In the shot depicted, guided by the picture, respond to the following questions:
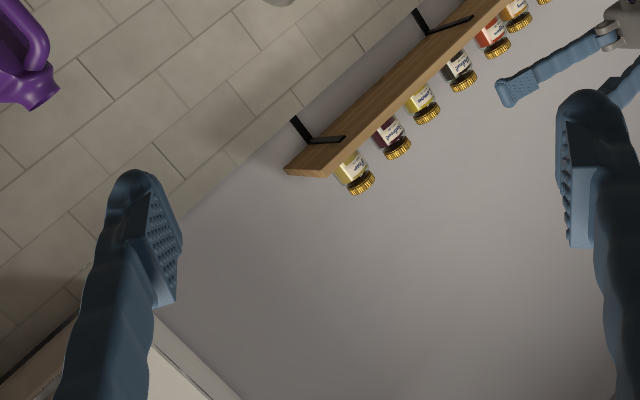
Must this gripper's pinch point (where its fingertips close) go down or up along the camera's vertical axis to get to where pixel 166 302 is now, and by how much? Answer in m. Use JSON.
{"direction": "down", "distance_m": 0.039}

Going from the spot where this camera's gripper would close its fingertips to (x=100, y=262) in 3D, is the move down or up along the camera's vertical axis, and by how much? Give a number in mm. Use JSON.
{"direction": "down", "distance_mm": 25}

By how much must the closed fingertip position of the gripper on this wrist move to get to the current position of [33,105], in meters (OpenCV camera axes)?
(-0.388, -0.116, 0.527)

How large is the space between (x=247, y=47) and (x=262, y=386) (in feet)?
2.42

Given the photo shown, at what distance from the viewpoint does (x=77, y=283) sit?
3.310ft

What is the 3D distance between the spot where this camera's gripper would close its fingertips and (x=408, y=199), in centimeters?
115.6

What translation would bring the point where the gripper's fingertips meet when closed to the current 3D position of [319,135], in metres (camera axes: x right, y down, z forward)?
(-0.012, -0.135, 1.017)

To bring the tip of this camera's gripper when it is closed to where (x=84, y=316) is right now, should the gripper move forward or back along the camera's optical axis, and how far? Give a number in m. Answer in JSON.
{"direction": "back", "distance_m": 0.054}

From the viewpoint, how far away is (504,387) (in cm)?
149.2

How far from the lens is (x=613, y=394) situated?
1688 mm

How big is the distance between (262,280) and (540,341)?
876 mm

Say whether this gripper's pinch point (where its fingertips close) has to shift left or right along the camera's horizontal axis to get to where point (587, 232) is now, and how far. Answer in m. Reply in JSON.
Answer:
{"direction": "right", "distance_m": 0.058}

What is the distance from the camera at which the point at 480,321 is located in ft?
4.72

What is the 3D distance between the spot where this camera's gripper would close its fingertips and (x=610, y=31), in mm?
510

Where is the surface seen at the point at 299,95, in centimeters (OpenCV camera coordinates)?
(-4.5, -22.9, 116.9)

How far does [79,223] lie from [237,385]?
1.570 ft

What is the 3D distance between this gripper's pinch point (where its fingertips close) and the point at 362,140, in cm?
85.5

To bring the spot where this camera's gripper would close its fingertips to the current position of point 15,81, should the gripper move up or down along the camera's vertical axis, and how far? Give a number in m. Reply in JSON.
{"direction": "up", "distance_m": 0.142}

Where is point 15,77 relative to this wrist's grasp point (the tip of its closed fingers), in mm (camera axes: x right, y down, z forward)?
(-397, -147, 501)

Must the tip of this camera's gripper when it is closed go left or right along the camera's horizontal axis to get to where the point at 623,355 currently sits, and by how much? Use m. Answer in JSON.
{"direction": "right", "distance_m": 0.038}
